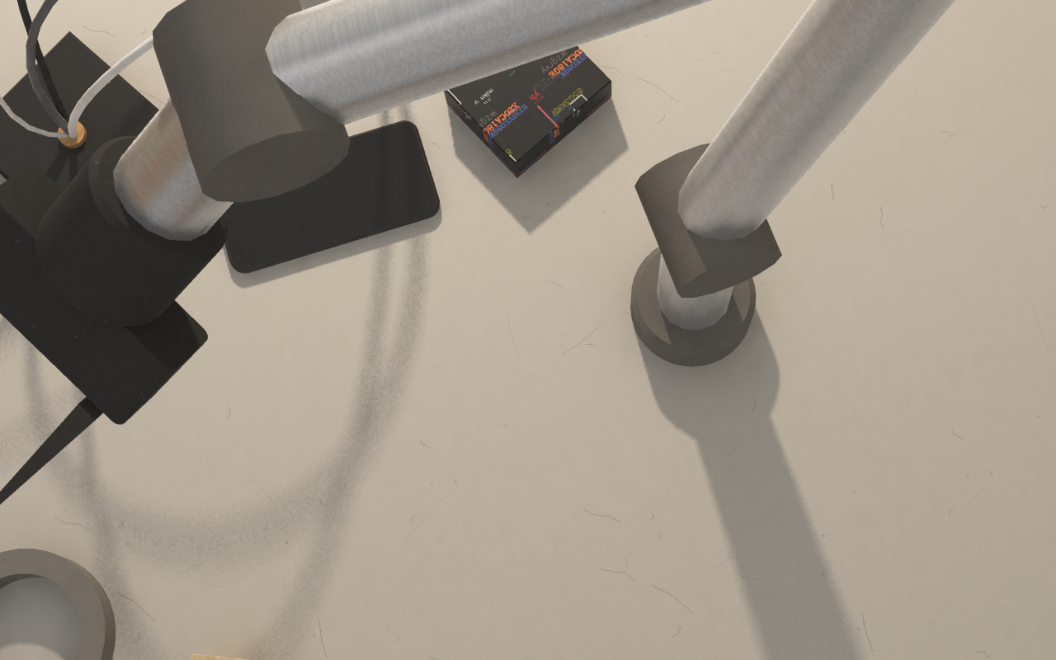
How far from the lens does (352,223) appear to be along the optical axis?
115.8cm

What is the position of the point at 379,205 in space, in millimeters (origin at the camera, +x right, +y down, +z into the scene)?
(-99, -82, 1160)

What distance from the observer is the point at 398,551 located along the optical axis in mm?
1113

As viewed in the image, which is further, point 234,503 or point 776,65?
point 234,503

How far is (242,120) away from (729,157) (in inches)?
11.29

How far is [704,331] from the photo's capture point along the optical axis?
110.2 centimetres

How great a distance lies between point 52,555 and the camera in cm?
109.7

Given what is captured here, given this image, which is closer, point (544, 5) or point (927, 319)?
point (544, 5)

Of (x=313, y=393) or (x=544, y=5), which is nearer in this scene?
(x=544, y=5)

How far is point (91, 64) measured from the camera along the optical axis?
117.4cm

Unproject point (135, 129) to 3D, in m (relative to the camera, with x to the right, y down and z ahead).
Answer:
(-0.260, -0.133, 1.162)

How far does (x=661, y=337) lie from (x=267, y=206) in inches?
10.94

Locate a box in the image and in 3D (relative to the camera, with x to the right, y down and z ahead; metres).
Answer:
[531, 105], at (0.002, -0.148, 1.149)

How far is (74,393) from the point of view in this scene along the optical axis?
45.14 inches

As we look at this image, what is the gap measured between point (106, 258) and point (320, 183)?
456 millimetres

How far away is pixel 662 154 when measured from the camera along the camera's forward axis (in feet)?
3.833

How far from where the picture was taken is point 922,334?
1.132 m

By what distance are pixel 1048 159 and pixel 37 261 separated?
2.268 ft
